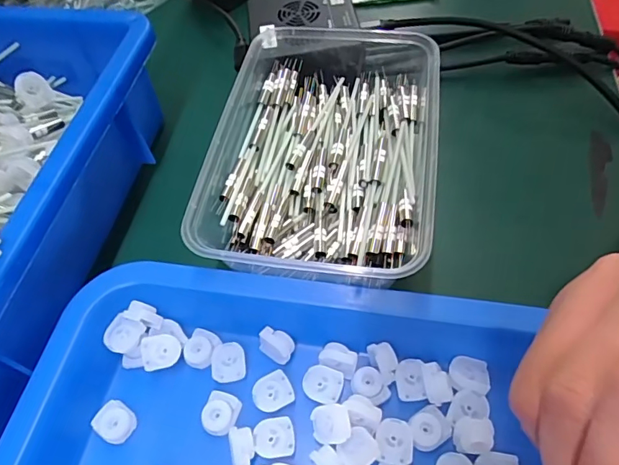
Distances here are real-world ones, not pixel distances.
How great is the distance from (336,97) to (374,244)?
0.396 ft

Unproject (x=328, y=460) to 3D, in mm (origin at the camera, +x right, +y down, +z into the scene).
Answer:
(8, 99, 202)

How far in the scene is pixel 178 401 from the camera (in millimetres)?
236

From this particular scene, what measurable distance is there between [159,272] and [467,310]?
6.09 inches

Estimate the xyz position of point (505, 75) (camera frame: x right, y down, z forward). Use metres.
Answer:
(0.153, -0.122, 0.363)

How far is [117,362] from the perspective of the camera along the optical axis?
0.798ft

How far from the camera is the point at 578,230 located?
28.3cm

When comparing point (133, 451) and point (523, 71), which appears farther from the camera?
point (523, 71)

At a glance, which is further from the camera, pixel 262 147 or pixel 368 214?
pixel 262 147

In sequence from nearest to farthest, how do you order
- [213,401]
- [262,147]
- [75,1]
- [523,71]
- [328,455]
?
[328,455]
[213,401]
[262,147]
[523,71]
[75,1]

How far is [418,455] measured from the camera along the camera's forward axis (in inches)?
8.34

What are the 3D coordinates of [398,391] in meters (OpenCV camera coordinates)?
(0.043, 0.076, 0.224)

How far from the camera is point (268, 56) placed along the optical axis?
309 millimetres

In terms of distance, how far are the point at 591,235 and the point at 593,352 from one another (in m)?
0.200

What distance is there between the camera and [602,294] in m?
0.123

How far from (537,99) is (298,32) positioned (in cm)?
18.5

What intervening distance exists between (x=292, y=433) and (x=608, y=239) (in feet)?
0.709

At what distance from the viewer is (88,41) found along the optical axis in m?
0.310

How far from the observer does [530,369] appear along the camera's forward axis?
12.8cm

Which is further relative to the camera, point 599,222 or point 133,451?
point 599,222

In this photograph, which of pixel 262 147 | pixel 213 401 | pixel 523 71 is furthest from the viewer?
pixel 523 71

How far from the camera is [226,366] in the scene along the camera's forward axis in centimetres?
23.6

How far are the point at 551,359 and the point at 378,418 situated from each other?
0.106 metres
